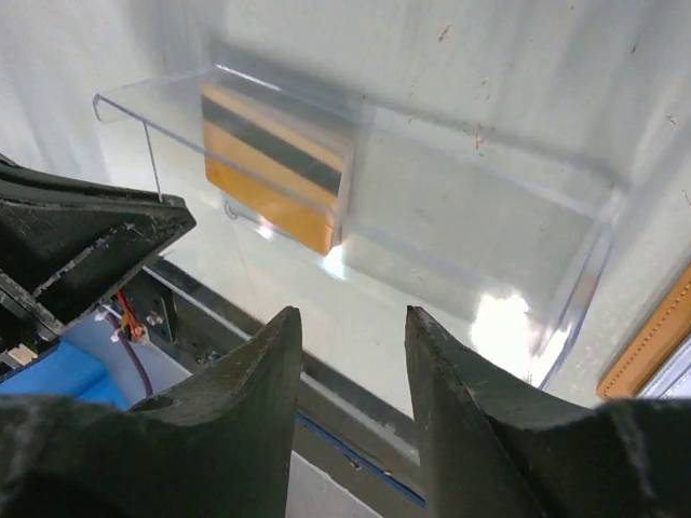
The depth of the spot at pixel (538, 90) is 151 millimetres.
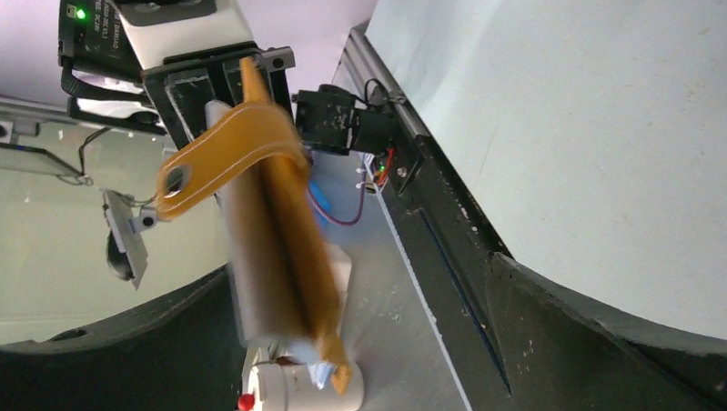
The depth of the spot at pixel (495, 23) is 424 millimetres.
